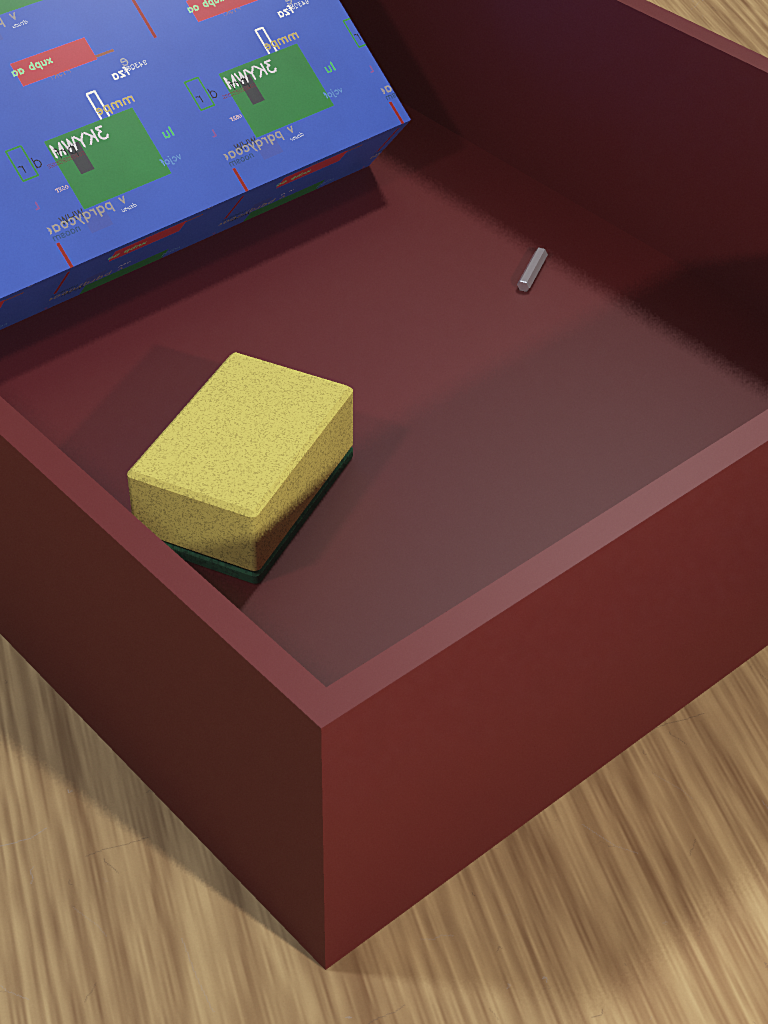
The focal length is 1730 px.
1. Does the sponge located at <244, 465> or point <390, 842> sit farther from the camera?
sponge located at <244, 465>
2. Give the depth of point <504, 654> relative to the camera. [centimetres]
53.0
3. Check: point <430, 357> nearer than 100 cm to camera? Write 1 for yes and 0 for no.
1
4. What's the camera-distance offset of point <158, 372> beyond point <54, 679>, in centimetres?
14.4
